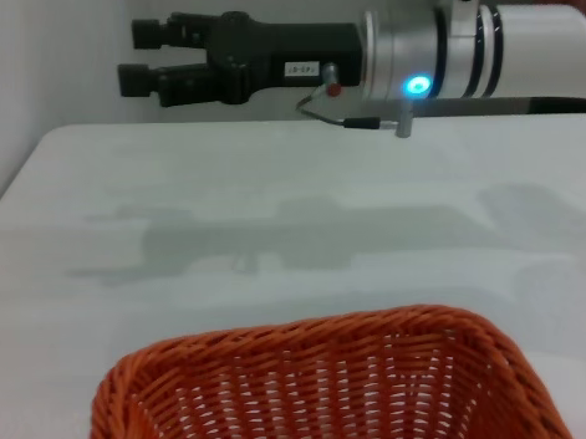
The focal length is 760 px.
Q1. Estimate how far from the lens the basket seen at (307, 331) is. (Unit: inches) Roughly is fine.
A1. The depth is 15 in.

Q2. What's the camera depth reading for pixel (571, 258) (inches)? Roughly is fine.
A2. The camera is 23 in from pixel (571, 258).

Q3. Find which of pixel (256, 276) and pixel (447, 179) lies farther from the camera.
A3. Pixel (447, 179) is more distant.

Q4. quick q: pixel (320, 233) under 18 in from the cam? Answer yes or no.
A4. No

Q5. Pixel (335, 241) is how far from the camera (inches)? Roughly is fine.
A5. Around 24 in.

